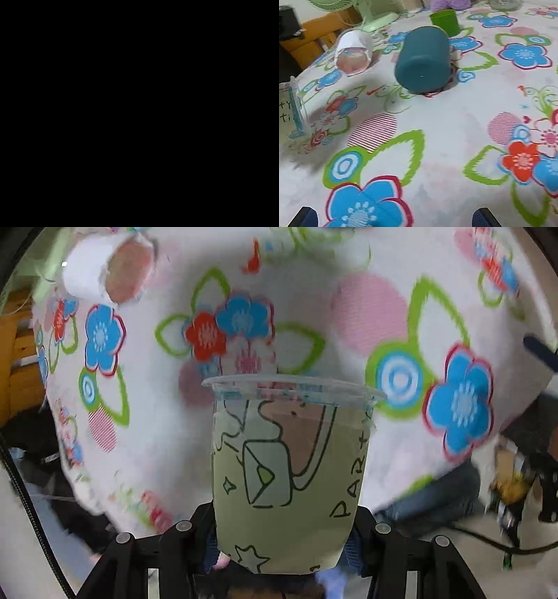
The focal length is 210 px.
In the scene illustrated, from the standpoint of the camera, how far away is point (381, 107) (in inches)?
10.34

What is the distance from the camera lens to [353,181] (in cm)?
18.0

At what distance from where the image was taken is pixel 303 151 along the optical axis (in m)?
0.246

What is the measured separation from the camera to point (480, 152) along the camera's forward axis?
0.549 ft

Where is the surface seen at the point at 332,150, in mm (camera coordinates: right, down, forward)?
(-102, 41, 228)

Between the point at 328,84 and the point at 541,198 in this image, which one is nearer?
the point at 541,198

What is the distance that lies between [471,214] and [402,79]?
16.6 centimetres

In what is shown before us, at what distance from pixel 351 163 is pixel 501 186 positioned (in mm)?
146

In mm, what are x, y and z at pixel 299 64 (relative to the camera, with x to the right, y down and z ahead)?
(-695, -326, 1084)

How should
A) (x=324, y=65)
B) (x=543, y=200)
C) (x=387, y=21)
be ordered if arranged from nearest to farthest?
(x=543, y=200) → (x=324, y=65) → (x=387, y=21)

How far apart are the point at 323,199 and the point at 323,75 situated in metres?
0.360

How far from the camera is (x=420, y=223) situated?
13.3cm

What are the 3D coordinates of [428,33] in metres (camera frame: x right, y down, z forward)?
(0.016, -0.108, 0.266)

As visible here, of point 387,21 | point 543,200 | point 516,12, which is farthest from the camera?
point 387,21

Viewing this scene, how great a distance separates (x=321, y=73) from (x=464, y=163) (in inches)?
17.22

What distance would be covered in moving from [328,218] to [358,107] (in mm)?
162

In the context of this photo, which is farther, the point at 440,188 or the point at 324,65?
the point at 324,65

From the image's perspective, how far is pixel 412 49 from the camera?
24.1cm

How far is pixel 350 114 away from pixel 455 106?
142 millimetres

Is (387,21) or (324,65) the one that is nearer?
(324,65)

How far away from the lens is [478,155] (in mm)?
166

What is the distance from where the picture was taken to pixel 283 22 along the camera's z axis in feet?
0.474

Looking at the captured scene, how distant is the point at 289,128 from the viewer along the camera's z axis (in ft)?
0.599
